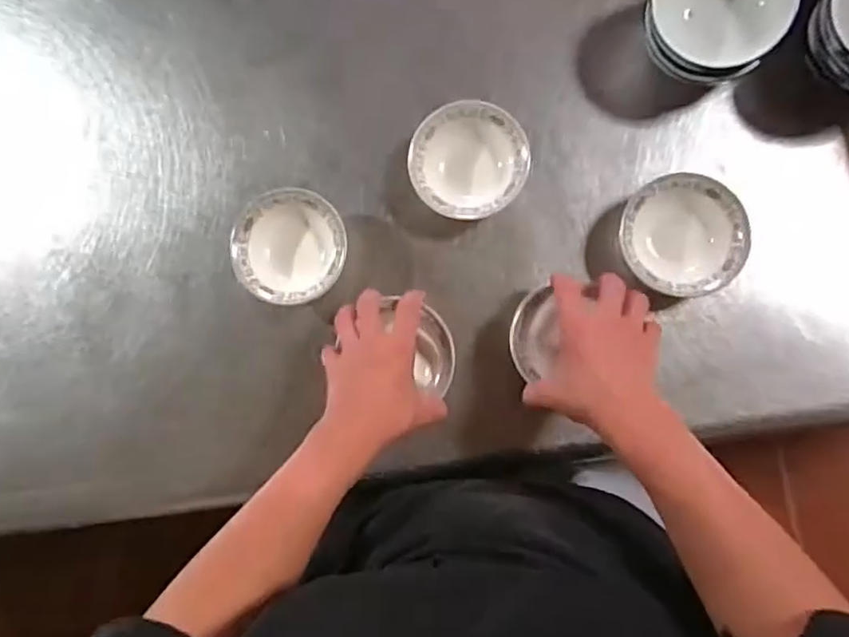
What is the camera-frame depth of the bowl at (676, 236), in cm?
57.8
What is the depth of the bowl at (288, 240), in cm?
62.1
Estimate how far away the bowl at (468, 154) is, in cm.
60.9
